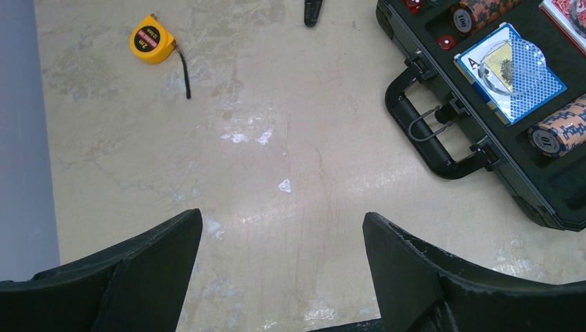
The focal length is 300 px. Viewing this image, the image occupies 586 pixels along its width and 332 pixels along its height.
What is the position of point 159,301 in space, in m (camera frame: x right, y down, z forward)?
(-0.047, 0.046, 0.102)

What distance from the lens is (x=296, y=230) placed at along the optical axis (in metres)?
0.378

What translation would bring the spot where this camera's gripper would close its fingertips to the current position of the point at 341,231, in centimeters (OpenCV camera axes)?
(6.2, 5.5, 22.2)

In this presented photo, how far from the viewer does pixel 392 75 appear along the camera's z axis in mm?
385

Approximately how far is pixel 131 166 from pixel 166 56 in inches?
6.51

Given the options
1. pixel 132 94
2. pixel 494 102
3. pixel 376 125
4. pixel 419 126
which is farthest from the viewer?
pixel 132 94

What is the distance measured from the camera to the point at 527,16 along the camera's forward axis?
0.317 metres

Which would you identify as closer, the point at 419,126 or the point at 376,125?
the point at 419,126

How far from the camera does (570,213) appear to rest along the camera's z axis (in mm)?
292

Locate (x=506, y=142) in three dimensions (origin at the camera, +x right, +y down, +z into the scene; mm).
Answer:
(217, -26, 306)

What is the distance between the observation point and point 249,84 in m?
0.410

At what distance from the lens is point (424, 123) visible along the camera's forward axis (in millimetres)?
350

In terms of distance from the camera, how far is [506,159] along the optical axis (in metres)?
0.306

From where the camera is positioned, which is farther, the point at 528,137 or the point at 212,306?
the point at 212,306

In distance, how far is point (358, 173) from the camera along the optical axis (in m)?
0.376

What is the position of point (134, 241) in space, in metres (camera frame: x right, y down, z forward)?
(-0.055, 0.025, 0.100)

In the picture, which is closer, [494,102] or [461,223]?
[494,102]

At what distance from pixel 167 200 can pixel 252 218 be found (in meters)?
0.123

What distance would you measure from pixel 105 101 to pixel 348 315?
1.477ft

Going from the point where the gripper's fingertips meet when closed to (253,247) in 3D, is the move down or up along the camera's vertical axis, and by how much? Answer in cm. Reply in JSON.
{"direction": "down", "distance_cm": 7.8}

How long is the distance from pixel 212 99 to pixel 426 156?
29.0cm

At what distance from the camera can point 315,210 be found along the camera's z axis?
0.378 meters

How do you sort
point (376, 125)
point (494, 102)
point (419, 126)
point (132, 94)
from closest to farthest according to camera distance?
point (494, 102) → point (419, 126) → point (376, 125) → point (132, 94)

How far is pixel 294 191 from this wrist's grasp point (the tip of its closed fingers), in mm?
236

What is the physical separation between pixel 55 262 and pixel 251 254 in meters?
0.287

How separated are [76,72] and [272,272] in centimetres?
42.0

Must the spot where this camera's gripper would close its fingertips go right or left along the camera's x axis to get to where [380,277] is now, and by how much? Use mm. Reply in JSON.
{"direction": "right", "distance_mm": 41}
